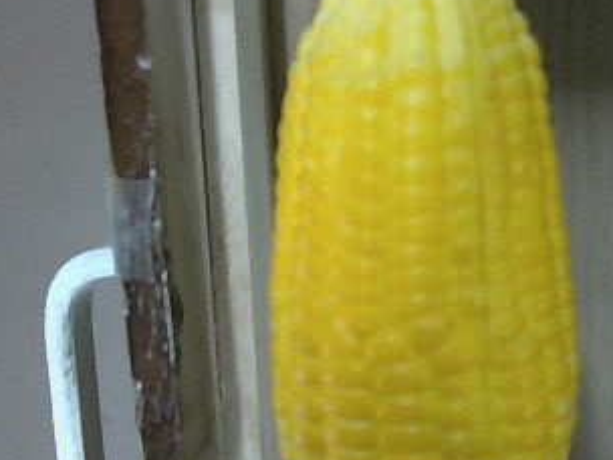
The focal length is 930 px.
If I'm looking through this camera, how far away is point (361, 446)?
Roughly 0.126 m
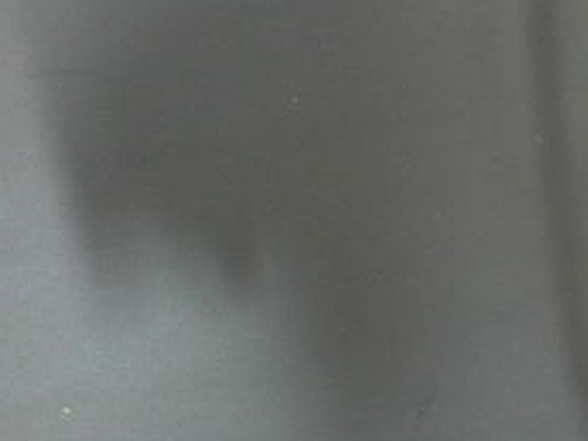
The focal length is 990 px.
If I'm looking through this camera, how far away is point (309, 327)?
Roughly 0.271 m
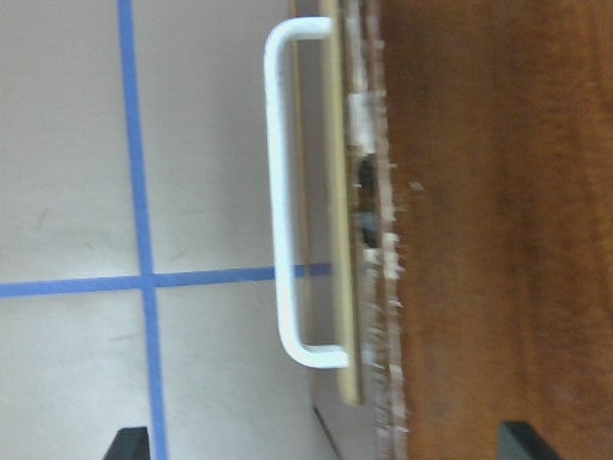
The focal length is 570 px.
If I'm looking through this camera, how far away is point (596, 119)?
Roughly 0.240 m
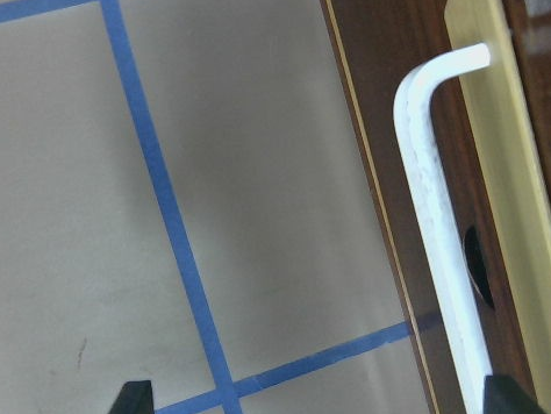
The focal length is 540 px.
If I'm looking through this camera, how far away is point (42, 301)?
Roughly 0.302 m
